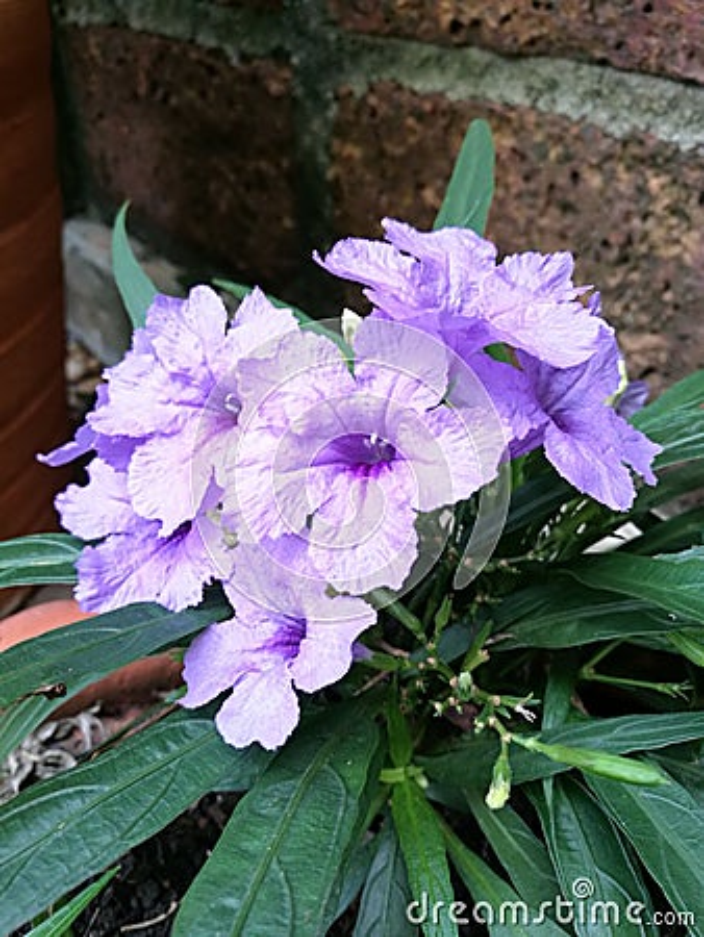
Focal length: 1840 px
<question>Estimate the camera's range to the cluster of purple flower.</question>
<answer>0.327 m or so.</answer>
